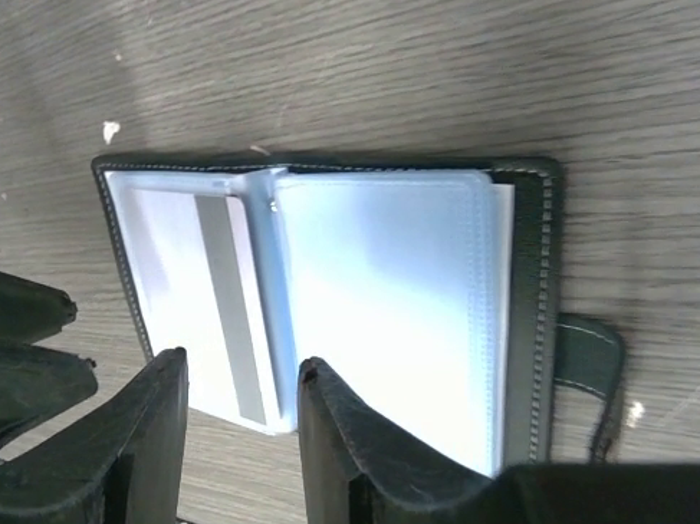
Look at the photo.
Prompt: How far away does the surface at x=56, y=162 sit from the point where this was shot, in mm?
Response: 231 mm

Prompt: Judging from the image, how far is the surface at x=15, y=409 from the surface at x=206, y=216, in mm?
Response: 83 mm

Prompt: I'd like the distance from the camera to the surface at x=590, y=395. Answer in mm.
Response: 174 mm

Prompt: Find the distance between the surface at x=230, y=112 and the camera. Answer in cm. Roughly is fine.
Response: 19 cm

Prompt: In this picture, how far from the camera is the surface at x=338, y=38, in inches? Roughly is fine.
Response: 6 in

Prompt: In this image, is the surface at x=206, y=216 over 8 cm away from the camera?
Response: yes

